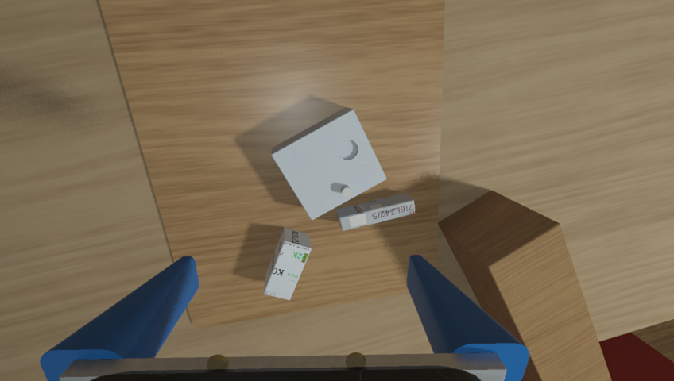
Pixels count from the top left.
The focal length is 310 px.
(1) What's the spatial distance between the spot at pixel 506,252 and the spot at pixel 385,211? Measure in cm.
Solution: 10.4 centimeters
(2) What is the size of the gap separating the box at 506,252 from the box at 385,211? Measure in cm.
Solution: 4.4 centimeters
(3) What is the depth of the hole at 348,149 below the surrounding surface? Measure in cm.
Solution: 0.4 centimeters
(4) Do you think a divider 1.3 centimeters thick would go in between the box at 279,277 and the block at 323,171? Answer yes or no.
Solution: yes
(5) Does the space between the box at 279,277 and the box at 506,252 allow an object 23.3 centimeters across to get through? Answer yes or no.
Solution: no
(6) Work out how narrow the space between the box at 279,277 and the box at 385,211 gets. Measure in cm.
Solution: 3.2 centimeters
